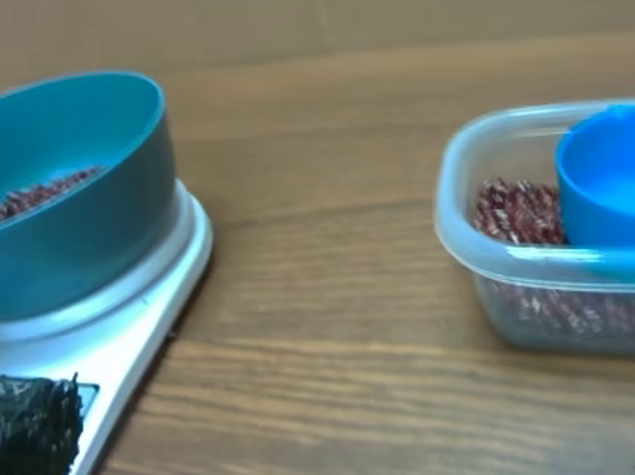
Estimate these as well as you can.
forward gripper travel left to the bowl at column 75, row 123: 29 centimetres
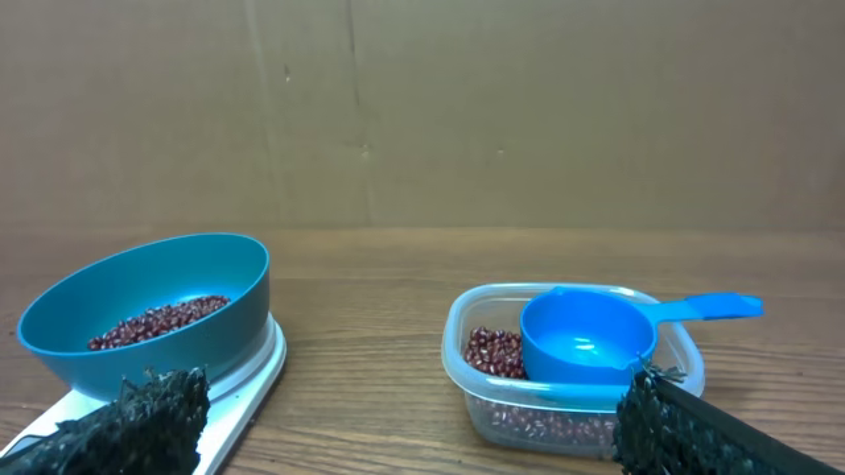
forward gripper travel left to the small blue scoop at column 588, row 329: 20 centimetres
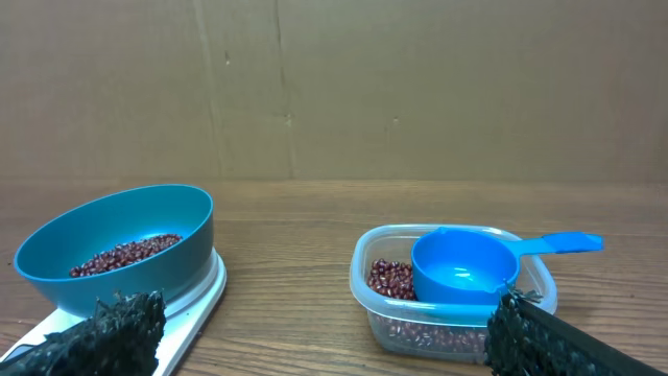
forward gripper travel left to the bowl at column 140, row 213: 28 centimetres
